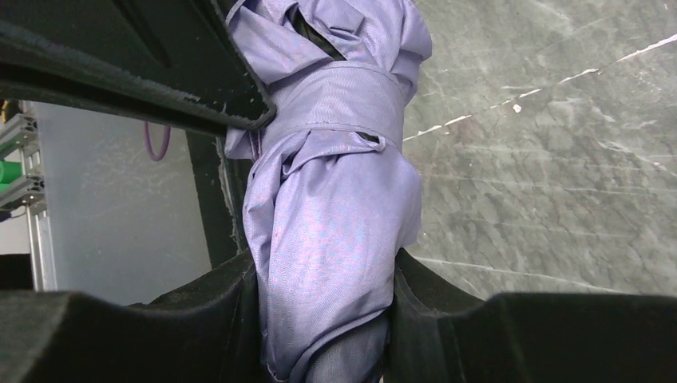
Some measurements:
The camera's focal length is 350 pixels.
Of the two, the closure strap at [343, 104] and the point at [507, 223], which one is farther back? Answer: The point at [507, 223].
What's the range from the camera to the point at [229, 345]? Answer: 68 millimeters.
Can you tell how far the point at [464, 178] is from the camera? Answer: 313 millimeters.
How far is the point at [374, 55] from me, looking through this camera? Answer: 121 millimeters.
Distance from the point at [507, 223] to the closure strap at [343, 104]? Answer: 239 millimeters.
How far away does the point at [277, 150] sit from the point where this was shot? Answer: 104 millimeters.
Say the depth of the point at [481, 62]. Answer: 310 millimeters.
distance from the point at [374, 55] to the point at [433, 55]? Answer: 235 millimeters.
